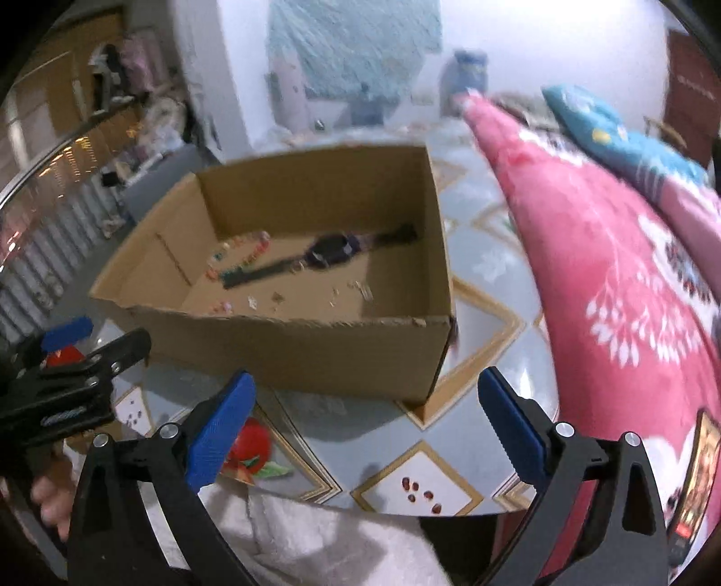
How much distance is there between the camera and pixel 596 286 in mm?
197

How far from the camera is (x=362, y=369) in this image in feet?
0.488

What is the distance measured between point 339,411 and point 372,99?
2.192 metres

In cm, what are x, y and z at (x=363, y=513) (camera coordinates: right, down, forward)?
(-0.4, 14.2, 14.0)

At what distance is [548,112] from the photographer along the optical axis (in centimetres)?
48.9

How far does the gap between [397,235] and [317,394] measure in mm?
191

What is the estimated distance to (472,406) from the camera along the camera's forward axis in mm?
180

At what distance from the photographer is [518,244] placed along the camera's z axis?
275mm

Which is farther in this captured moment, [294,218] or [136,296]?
[294,218]

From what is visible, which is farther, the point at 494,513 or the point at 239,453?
the point at 239,453

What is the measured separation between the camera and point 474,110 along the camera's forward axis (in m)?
0.614

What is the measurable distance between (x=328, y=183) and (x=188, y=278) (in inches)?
8.27

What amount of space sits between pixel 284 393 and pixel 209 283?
0.182 meters

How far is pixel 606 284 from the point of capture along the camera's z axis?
192mm

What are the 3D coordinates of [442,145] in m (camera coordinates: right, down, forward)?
(0.140, -0.288, 0.463)

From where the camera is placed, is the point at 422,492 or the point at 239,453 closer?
the point at 422,492

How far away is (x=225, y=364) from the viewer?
17.9cm

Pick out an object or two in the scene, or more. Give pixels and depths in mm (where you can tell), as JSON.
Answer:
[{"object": "floor mat", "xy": [419, 478], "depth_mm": 152}, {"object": "pink floral blanket", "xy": [609, 280]}]
